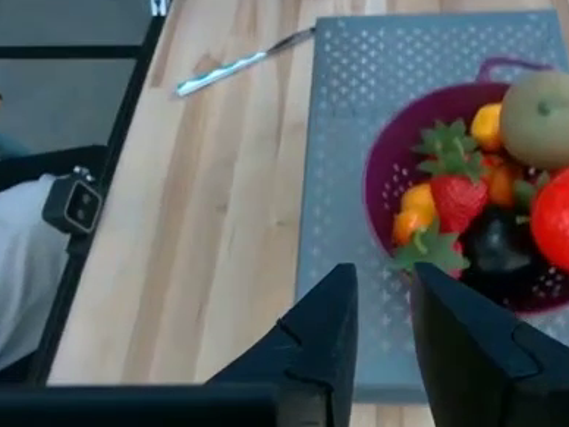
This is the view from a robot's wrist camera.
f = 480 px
- how far away is the point at (455, 210) from the camera in this shot
Report lengths in cm. Answer in JSON.
- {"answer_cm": 24.1}
- Which is closer: the point at (156, 16), the point at (242, 298)? Answer in JSON.
- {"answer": "point at (242, 298)"}
- Does the point at (487, 35) or the point at (40, 322) sit farther from the camera? Answer in JSON.
- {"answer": "point at (40, 322)"}
- What is the distance between the camera and the point at (206, 273)? Report lengths in cm. Answer in JSON.
- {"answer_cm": 48.8}
- Distance of the point at (40, 322) relative to the point at (487, 35)? Report lengths in cm. Answer in JSON.
- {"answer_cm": 66.0}
- Depth of the point at (452, 386) from the viewer? Report lengths in cm. Answer in JSON.
- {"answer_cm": 7.7}
- Length of the straight line joining the point at (206, 273) and the point at (156, 16)? Report lengths in cm. Answer in JSON.
- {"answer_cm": 39.3}
